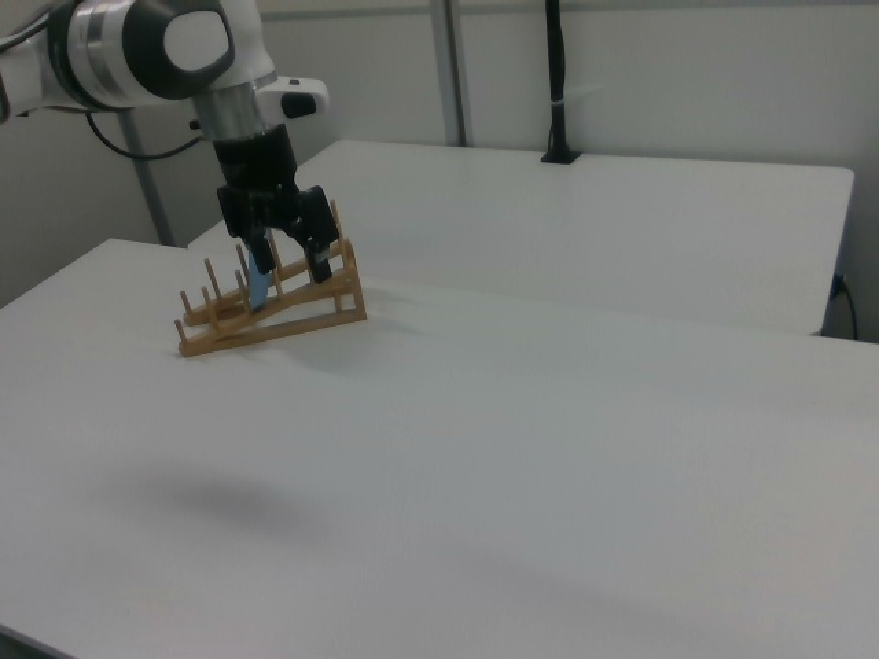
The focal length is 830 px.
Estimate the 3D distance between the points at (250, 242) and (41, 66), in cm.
27.4
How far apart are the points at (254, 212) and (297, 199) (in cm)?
6.8
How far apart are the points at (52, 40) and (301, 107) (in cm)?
22.3
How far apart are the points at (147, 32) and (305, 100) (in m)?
0.169
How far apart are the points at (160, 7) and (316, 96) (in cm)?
16.9
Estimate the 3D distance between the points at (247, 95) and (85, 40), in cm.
14.8
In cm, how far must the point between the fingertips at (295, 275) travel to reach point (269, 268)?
4.4
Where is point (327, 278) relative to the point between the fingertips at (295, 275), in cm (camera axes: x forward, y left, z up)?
-2.9, -3.9, -0.5
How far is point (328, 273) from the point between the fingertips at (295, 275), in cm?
5.5
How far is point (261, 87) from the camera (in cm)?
80.0
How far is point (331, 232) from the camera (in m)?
0.862
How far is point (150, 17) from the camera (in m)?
0.686
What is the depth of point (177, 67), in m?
0.704
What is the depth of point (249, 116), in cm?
80.1
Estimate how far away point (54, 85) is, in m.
0.742
